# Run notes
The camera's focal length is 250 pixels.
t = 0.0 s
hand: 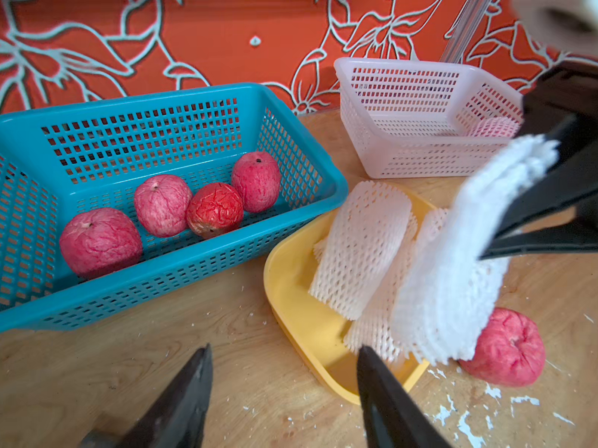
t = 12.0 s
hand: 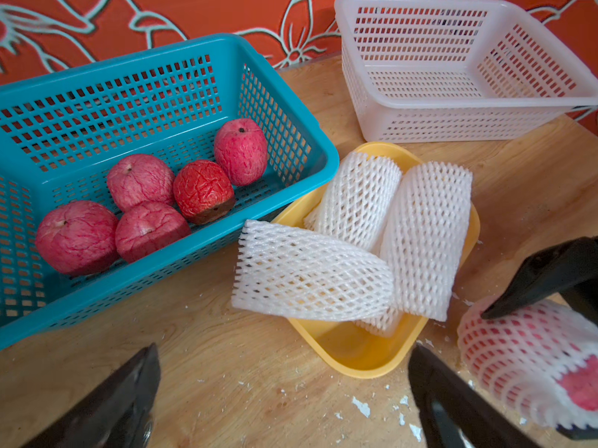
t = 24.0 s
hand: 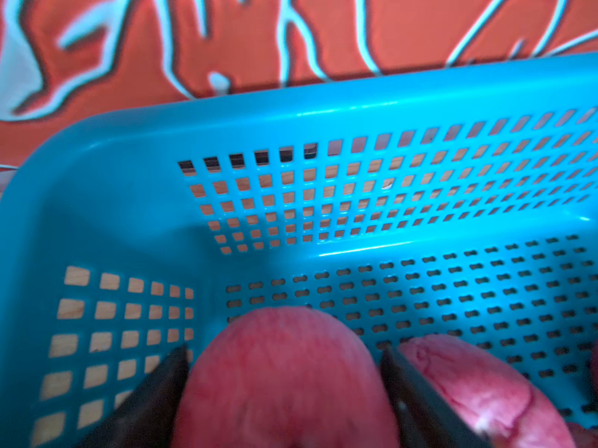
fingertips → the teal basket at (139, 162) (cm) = 9.1
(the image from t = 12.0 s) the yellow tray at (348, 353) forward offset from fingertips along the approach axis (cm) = 11.2
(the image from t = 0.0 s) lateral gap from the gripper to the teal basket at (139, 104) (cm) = left: 19.5
